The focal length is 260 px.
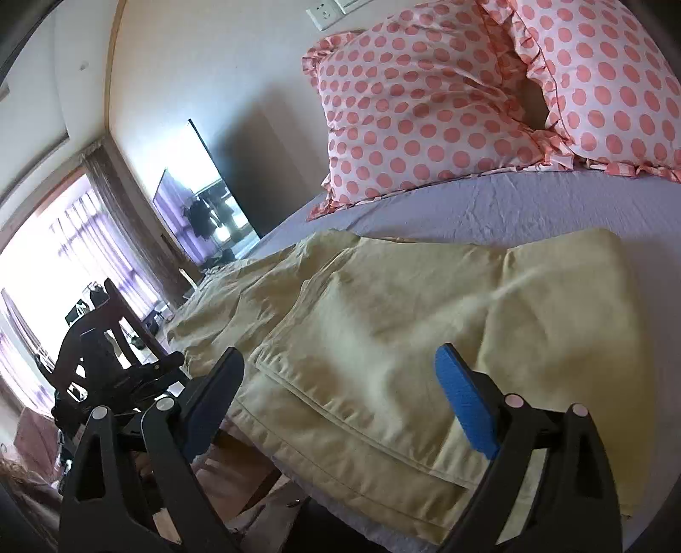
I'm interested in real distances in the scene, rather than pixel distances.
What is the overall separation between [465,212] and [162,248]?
348.7 cm

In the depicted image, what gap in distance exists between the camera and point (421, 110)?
371 mm

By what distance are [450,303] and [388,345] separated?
0.189 ft

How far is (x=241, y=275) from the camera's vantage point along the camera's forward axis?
1.343 feet

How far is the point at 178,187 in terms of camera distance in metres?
1.159

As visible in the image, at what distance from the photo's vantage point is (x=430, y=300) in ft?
0.670

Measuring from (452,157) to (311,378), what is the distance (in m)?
0.368

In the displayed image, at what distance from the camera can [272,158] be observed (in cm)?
87.1

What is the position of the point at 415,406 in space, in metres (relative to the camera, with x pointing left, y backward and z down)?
(-0.044, -0.137, 0.076)

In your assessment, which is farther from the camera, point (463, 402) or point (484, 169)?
point (484, 169)

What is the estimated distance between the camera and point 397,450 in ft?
0.386

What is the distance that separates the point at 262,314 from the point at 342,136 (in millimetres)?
386

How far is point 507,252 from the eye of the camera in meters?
0.195

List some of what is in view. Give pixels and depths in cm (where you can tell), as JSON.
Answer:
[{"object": "pants", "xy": [417, 340], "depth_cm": 17.9}, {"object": "dark wooden chair", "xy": [99, 352]}]

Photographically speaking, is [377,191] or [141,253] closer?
[377,191]

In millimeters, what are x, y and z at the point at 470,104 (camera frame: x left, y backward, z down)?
(-220, -332, -292)

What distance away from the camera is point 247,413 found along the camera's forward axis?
0.616ft

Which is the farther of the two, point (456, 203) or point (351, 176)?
point (351, 176)
